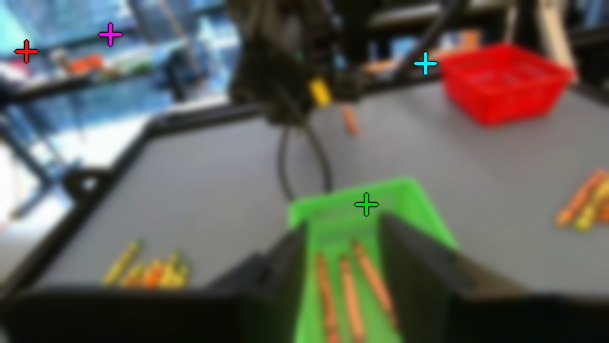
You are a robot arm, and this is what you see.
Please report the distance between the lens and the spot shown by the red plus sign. 111.9 in.
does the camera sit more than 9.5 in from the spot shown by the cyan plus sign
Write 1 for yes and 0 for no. 1
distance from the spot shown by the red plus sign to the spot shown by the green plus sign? 153.0 in.
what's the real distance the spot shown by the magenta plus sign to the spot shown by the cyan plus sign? 131.1 in.
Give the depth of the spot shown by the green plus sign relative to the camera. 10.8 in.
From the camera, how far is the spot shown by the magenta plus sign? 114.6 in.
